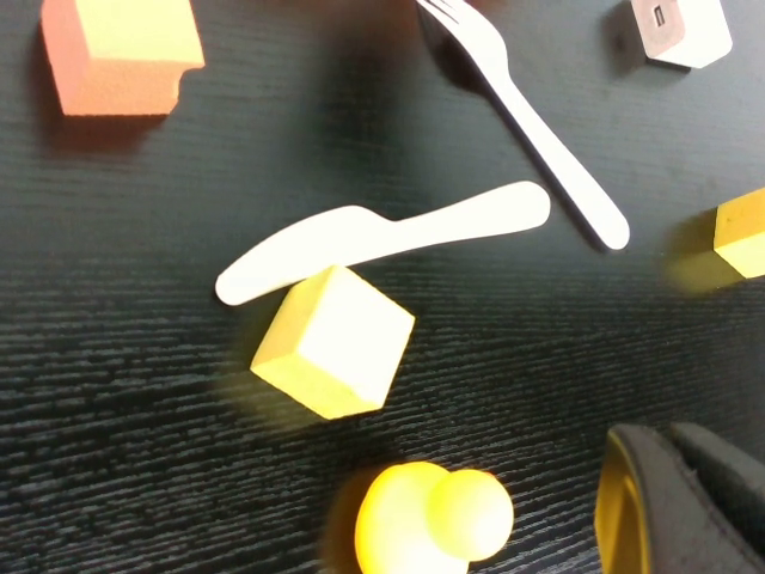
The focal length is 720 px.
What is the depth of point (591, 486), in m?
0.322
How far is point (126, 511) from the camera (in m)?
0.213
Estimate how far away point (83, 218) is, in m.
0.234
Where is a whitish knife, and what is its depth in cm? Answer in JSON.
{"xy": [347, 236], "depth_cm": 27.9}
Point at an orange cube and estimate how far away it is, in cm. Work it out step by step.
Position in the image: (121, 54)
Edges: (49, 57), (202, 57)
Size in the image = 202 - 49 = 153 px
Physical size ≈ 5.1 cm
Depth = focal length × physical size / size in the image = 720 × 5.1 / 153 = 24.0 cm
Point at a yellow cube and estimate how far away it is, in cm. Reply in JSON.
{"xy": [330, 352], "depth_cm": 22.2}
